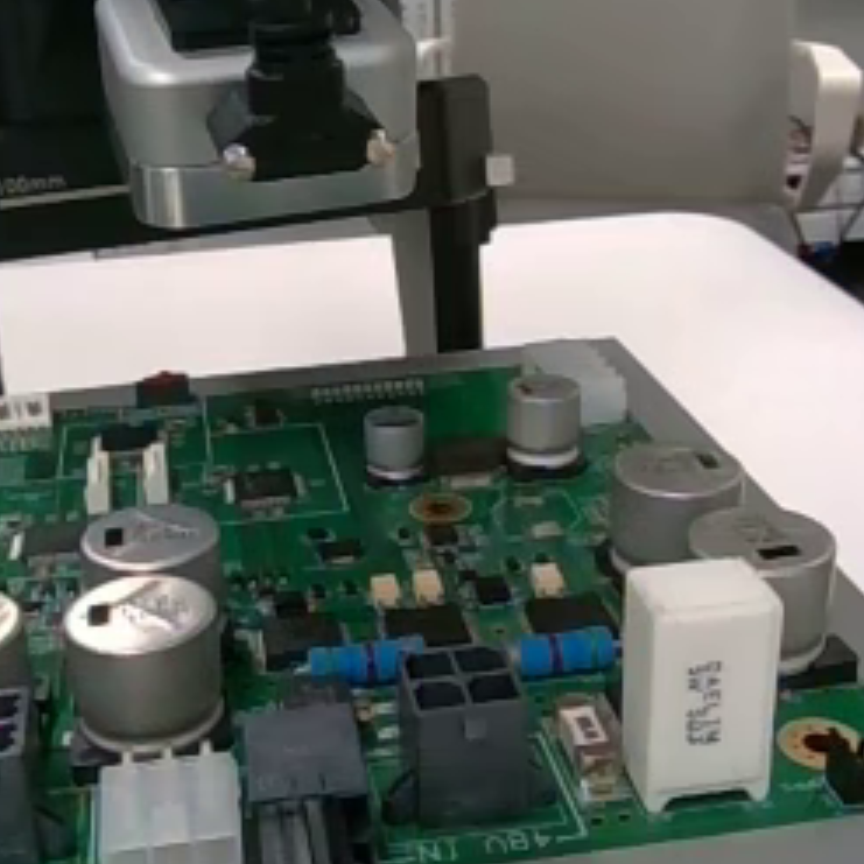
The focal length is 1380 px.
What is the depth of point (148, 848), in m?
0.135
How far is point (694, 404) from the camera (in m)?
0.614
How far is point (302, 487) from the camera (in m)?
0.224
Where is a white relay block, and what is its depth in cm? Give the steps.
Location: (701, 662)
Opposite edges: (703, 561), (703, 792)
Apparent size = 792 - 561 = 231 px
Physical size ≈ 2.5 cm
Distance from the camera = focal length · physical size / apparent size = 1380 · 2.5 / 231 = 14.9 cm
